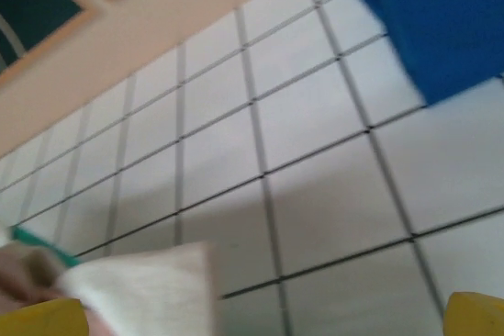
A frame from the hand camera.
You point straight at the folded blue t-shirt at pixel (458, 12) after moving 15.3 cm to the right and 6.5 cm up.
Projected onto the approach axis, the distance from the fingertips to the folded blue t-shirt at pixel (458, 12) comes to 23.8 cm.
